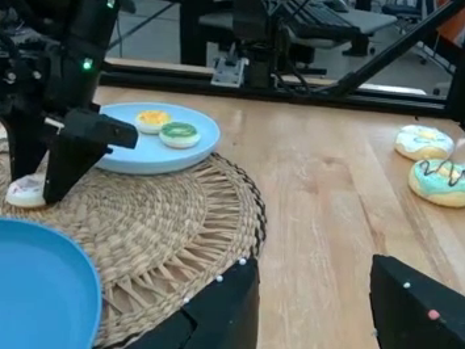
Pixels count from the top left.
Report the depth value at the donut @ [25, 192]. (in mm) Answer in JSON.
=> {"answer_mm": 390}
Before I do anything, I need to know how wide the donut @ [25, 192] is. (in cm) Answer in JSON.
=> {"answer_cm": 3}
